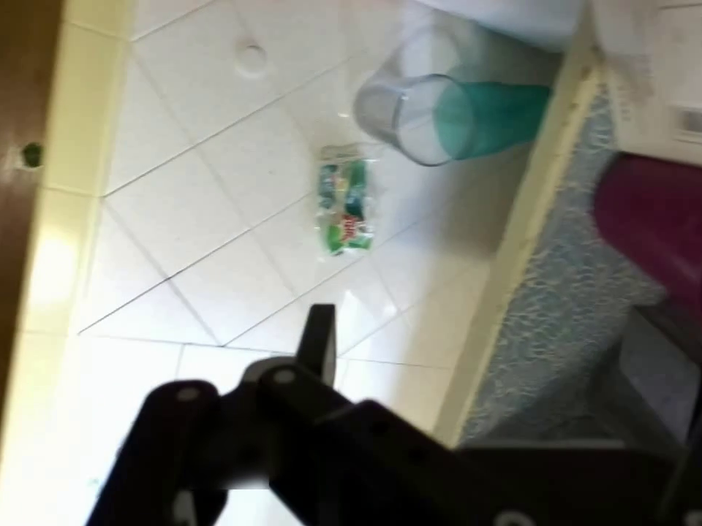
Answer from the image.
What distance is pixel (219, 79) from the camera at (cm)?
56.3 cm.

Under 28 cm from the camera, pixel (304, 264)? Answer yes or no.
No.

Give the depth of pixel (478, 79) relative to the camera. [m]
0.678 m.

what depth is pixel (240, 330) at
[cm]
66.8 cm.

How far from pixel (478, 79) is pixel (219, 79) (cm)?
32.3 cm.

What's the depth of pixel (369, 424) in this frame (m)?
0.092 m.

